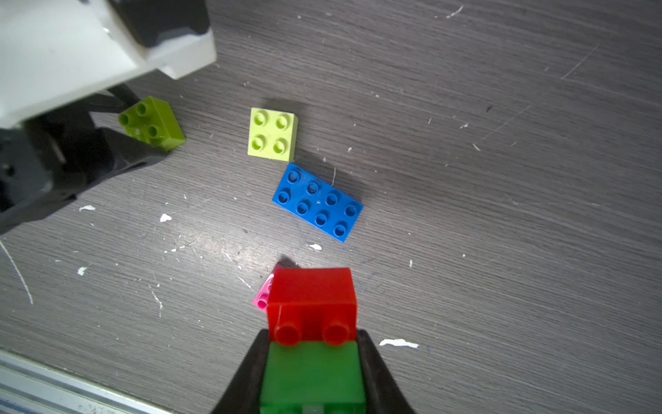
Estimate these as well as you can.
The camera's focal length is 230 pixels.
Identify the one nearer the gripper fingertips: the longer blue brick at (317,201) or the pale yellow-green brick at (273,134).
[a] the longer blue brick
[b] the pale yellow-green brick
a
Relative to my fingertips, how far to the side is the green brick at (312,373) in millimetres?
Left 3 mm.
